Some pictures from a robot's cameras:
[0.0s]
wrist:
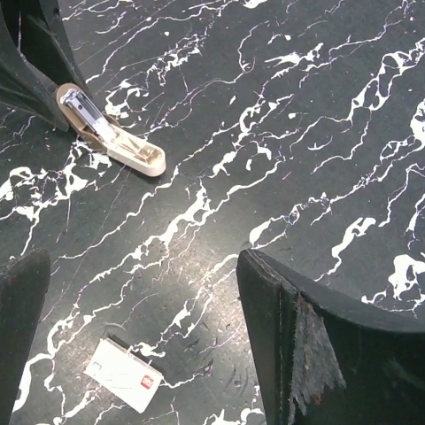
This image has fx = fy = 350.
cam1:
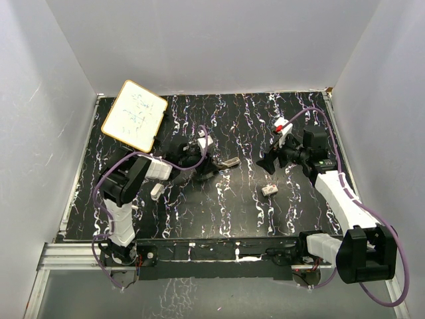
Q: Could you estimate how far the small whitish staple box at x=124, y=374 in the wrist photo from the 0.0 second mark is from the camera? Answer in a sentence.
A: It's roughly 10.5 inches from the lens.
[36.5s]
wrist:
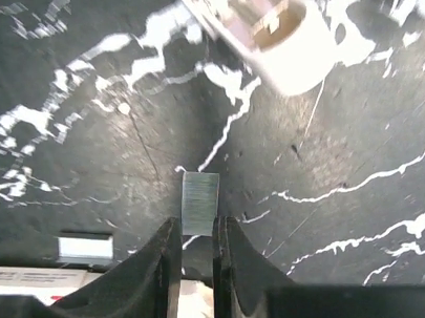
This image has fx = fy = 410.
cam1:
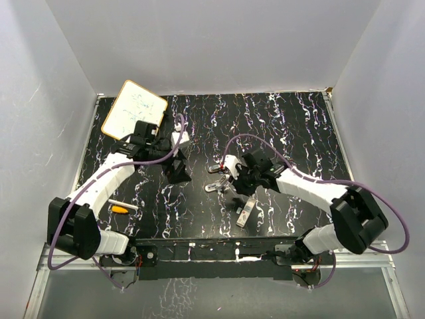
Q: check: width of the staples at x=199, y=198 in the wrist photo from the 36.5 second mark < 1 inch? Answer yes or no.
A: Yes.
